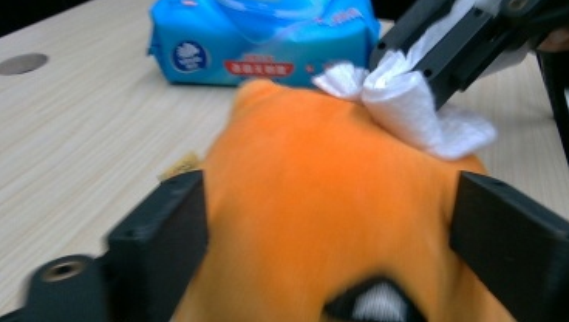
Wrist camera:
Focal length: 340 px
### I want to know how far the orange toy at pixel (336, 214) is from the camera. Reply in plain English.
The camera sees the orange toy at pixel (336, 214) at a depth of 8.5cm.

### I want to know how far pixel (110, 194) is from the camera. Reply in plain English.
The camera sees pixel (110, 194) at a depth of 23.0cm.

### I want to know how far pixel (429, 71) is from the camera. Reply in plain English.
The camera sees pixel (429, 71) at a depth of 11.0cm.

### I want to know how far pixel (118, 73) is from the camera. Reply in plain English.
The camera sees pixel (118, 73) at a depth of 35.0cm.

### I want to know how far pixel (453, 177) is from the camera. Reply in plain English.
The camera sees pixel (453, 177) at a depth of 10.8cm.

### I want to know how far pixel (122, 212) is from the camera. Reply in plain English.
The camera sees pixel (122, 212) at a depth of 21.8cm.

